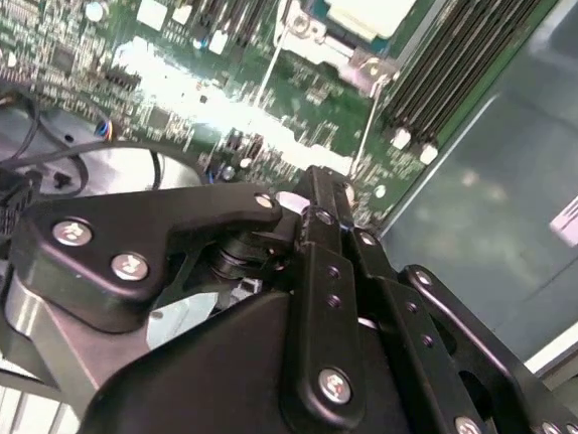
In camera coordinates, pixel (x=106, y=244) has a depth of 7 cm.
In camera coordinates, pixel (x=34, y=191) has a depth of 21 cm.
In camera coordinates, pixel (x=179, y=296) has a depth of 10 cm.
In camera coordinates, pixel (x=255, y=132) has a depth of 25 cm.
In camera coordinates, pixel (x=185, y=68) has a depth of 23 cm.
In camera coordinates, pixel (x=502, y=163) has a depth of 20 cm.
Going straight from pixel (x=255, y=132) to pixel (x=179, y=296) covers 17 cm.
Measured from the camera, pixel (x=13, y=294) is 7 cm away.
